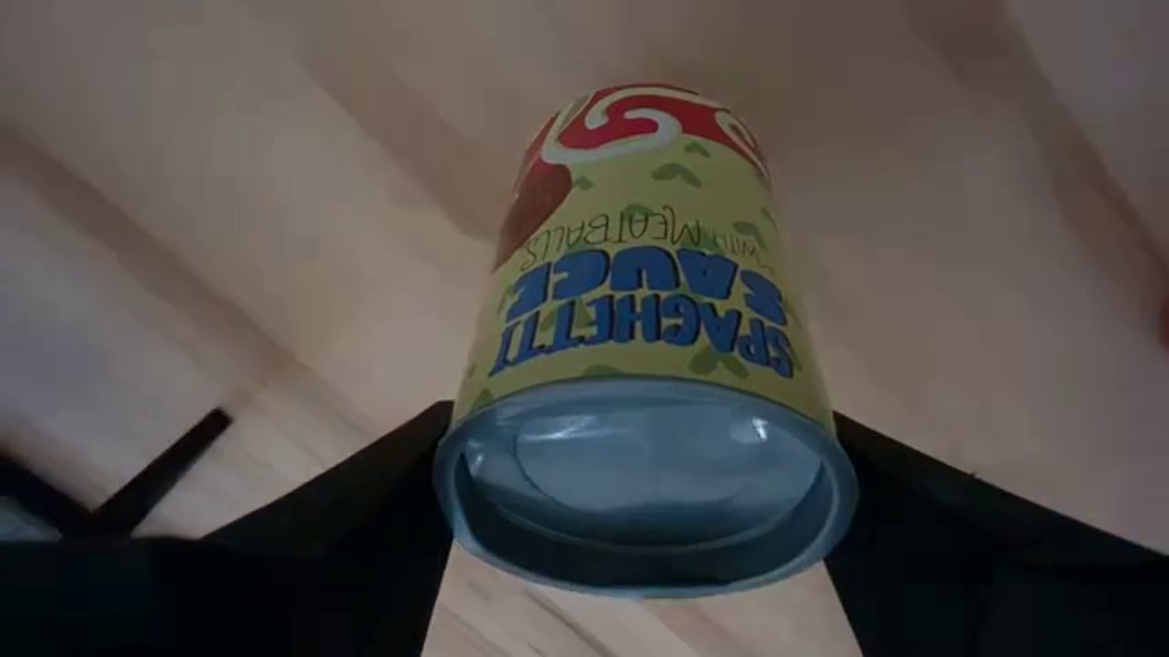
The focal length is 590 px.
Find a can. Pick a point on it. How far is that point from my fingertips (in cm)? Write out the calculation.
Where the fingertips would meet: pixel (643, 437), depth ≈ 11.0 cm
Can: pixel (643, 471), depth ≈ 9.6 cm
Ahead = object depth − fingertip depth = 9.6 − 11.0 = -1.4 cm
Right of the fingertips ≈ -0.1 cm
Down from the fingertips ≈ 0.3 cm
Distance = √(ahead² + right² + down²) = √((-1.4)² + (-0.1)² + 0.3²) = 1.4 cm
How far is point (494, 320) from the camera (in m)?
0.093
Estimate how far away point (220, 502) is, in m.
0.342
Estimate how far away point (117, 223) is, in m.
0.238
